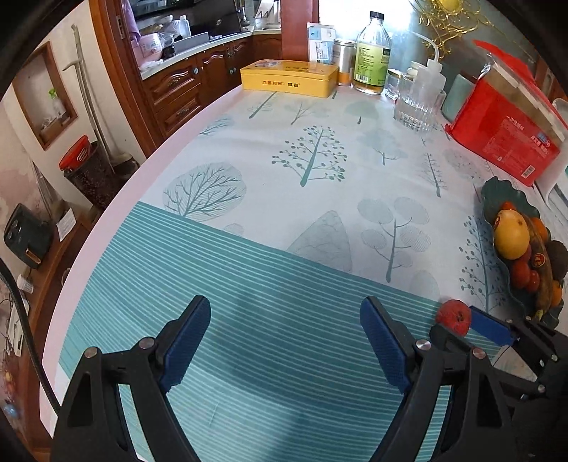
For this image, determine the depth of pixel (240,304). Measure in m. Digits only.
0.16

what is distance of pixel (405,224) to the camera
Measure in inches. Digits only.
7

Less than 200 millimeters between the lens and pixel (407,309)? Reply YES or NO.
YES

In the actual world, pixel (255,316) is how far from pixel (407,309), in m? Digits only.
0.12

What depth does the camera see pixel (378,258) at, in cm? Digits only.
17

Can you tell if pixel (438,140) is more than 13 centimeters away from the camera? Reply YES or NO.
YES

